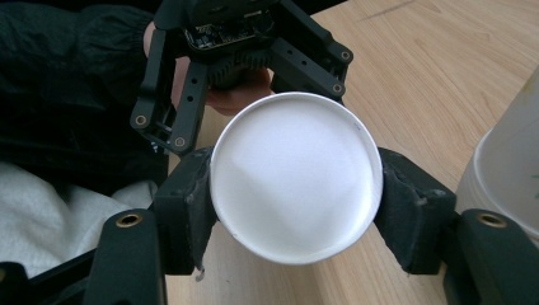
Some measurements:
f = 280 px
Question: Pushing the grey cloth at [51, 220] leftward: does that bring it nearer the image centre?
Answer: No

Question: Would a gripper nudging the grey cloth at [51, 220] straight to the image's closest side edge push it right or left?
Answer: Left

